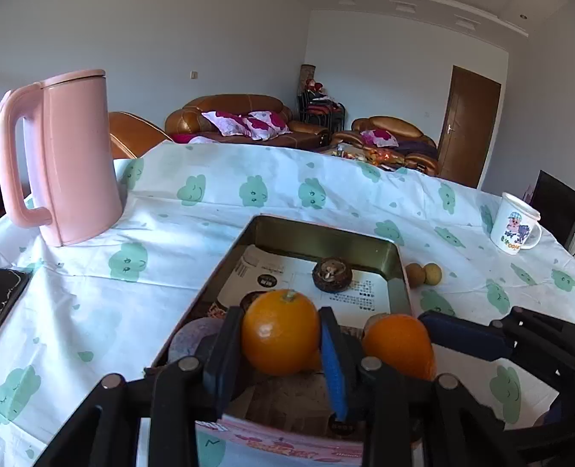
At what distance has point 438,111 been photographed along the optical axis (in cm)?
346.7

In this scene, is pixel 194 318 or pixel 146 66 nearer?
pixel 194 318

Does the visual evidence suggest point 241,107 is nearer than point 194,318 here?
No

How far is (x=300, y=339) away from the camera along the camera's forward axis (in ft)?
0.32

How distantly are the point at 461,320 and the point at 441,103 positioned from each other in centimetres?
465.2

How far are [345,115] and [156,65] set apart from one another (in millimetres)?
3262

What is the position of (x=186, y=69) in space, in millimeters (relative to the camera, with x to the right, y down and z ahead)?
(-1070, -1802, 2293)

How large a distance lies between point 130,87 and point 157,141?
146.4 centimetres

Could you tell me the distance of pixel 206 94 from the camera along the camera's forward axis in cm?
267.9

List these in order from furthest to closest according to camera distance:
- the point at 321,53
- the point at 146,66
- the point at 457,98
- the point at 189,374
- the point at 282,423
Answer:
the point at 321,53 → the point at 457,98 → the point at 146,66 → the point at 282,423 → the point at 189,374

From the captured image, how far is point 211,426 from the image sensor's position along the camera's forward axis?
104 millimetres

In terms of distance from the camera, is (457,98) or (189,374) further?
(457,98)

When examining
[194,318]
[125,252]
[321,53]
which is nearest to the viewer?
[194,318]

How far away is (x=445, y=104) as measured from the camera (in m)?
3.35

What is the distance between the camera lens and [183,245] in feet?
0.90

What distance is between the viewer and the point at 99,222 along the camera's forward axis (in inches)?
11.00

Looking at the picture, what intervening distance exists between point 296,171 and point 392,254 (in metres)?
0.23

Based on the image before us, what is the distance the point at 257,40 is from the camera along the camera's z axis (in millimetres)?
2956

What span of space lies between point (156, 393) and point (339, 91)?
4.87 meters

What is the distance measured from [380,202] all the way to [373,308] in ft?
0.83

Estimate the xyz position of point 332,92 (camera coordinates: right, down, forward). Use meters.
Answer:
(0.812, -2.542, 4.164)

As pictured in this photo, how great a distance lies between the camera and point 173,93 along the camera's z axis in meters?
2.30

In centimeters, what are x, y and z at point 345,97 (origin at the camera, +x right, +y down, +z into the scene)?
(102.8, -239.8, 409.3)
